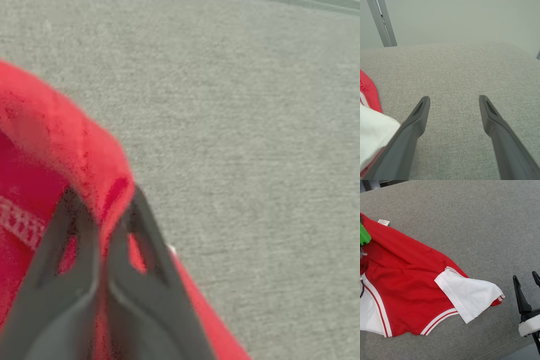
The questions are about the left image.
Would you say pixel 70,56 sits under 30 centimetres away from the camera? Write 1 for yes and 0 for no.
1
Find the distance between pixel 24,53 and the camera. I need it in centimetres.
Its depth is about 20.2 centimetres.
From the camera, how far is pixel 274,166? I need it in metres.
Depth: 0.244 metres.
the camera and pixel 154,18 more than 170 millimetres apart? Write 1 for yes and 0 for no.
1
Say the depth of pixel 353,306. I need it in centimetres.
It's 23.5 centimetres away.
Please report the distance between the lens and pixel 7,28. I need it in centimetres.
It's 20.4 centimetres away.
